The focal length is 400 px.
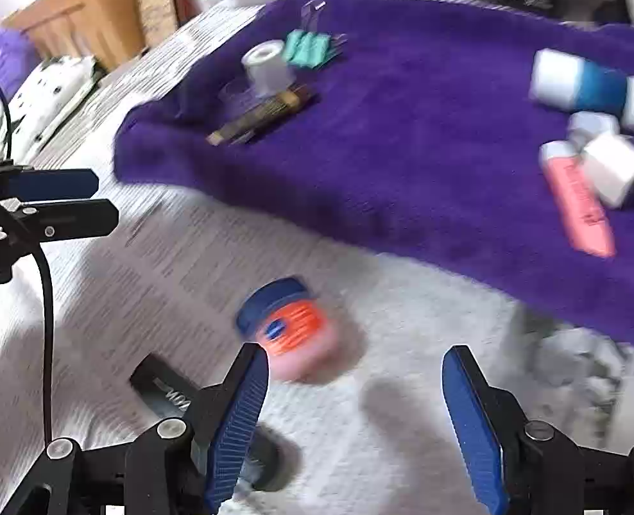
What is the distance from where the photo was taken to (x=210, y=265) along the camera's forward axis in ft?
0.667

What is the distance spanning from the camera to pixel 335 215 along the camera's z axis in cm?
17.8

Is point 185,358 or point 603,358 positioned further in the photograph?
point 185,358

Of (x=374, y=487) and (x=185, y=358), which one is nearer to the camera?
(x=374, y=487)

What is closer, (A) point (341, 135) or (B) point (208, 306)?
(B) point (208, 306)

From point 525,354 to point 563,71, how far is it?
16.5 cm

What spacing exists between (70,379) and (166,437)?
0.153 meters

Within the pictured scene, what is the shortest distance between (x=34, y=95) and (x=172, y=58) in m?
1.112

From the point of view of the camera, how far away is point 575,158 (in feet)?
0.546

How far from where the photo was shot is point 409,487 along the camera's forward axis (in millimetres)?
124

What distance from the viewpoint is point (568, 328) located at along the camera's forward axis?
0.463 ft

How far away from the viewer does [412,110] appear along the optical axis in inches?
8.98

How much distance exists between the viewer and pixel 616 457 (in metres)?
0.057

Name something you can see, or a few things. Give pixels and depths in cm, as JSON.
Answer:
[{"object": "black tube", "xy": [169, 393], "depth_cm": 15.4}]

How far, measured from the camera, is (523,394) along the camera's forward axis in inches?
5.23

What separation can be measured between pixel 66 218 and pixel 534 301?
0.210m

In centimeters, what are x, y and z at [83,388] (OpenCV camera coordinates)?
(-12.5, 6.8, 17.5)

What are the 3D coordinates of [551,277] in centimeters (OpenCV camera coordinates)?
(8.8, 0.8, 13.0)
